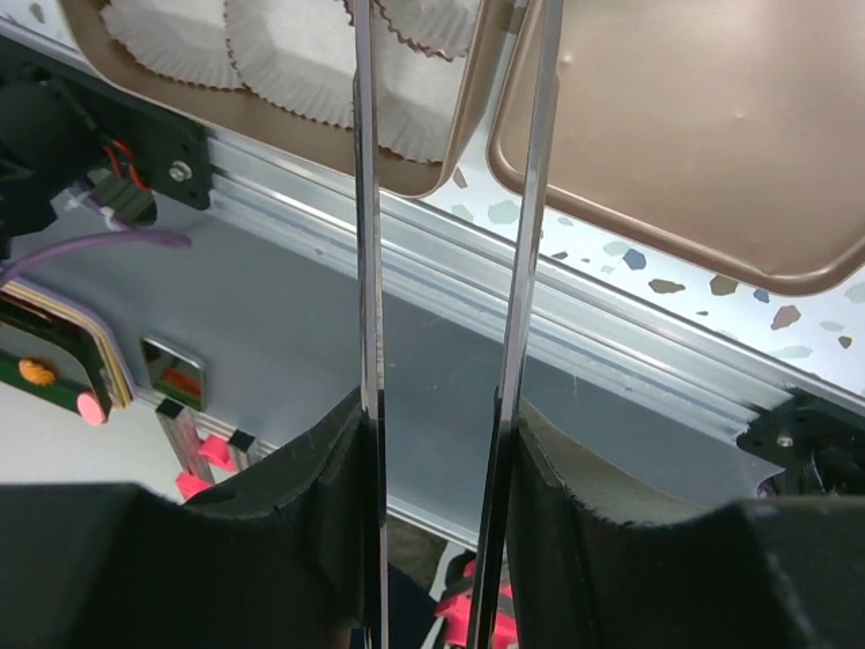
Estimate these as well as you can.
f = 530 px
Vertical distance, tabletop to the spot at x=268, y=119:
3.8 cm.
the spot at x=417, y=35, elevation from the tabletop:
2.8 cm.
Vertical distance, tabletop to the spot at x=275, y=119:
3.6 cm.
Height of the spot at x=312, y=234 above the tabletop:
0.0 cm.
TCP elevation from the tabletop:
16.7 cm.
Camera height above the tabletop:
24.3 cm.
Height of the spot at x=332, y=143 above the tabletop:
3.9 cm.
